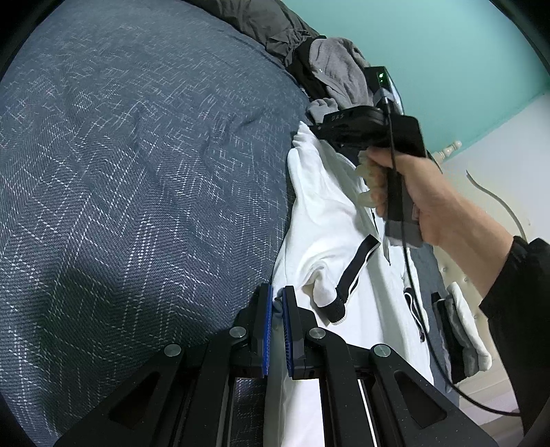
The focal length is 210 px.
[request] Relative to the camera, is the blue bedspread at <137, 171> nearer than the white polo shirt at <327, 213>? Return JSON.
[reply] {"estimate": true}
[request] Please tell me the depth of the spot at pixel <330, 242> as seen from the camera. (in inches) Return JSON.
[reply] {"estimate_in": 6.9}
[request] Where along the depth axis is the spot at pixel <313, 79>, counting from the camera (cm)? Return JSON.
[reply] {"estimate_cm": 49.6}
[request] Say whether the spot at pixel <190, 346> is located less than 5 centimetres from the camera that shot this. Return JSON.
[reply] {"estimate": false}
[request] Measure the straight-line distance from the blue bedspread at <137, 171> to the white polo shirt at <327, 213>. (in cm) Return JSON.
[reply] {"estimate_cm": 15.9}
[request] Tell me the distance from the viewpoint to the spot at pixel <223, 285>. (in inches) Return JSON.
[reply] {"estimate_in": 4.0}
